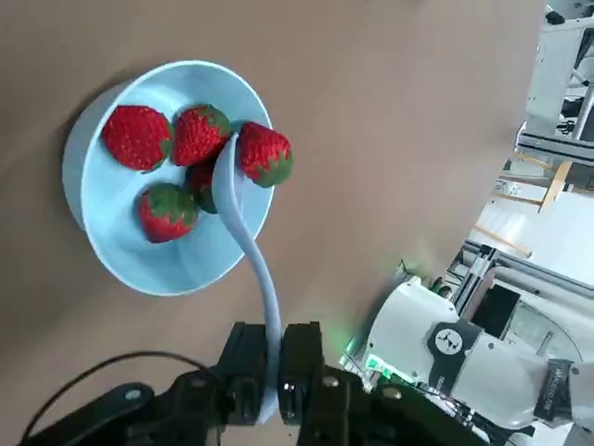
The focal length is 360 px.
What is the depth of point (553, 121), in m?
2.497
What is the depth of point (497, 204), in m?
3.762
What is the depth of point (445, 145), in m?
0.563
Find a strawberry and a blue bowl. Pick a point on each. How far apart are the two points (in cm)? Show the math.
Strawberry: pixel (136, 134), depth ≈ 17.0 cm
Blue bowl: pixel (102, 190), depth ≈ 18.7 cm
Difference in the image plane ≈ 3.6 cm
Depth difference = 18.7 - 17.0 = 1.7 cm
Total distance = sqrt(difference in the image plane^2 + depth difference^2) = sqrt(3.6^2 + 1.7^2) = 4.0 cm
